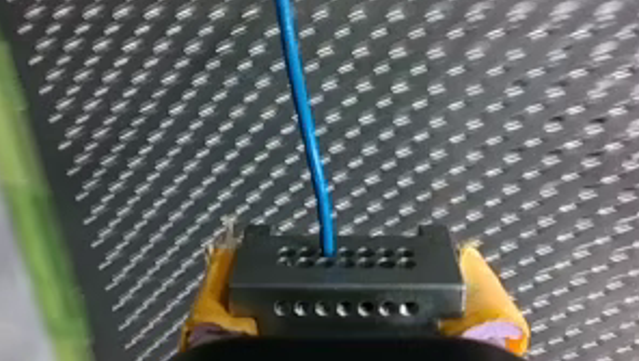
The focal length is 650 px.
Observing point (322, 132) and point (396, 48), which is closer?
point (396, 48)

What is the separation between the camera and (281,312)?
114 mm

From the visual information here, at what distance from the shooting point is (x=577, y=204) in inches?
14.29

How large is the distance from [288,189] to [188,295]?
0.435ft

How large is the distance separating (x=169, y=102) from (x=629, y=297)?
29.9 cm

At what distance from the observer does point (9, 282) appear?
0.536 m

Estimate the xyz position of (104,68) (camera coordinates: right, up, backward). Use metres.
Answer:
(-0.131, 0.068, -0.401)

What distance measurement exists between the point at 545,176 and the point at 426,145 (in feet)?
0.220

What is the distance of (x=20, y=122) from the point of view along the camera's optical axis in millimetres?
442

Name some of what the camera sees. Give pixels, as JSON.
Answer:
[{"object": "cable", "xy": [296, 65]}]

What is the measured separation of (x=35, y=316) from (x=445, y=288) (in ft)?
1.698

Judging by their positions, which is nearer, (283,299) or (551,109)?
(283,299)

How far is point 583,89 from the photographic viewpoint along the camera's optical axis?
0.327m

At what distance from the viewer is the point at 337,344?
0.083 metres

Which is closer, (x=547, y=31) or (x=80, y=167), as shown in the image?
(x=547, y=31)

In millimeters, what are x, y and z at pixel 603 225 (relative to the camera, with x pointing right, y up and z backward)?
(160, -25, -363)

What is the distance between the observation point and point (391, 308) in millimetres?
113

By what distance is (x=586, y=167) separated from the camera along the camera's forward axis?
34.9 cm
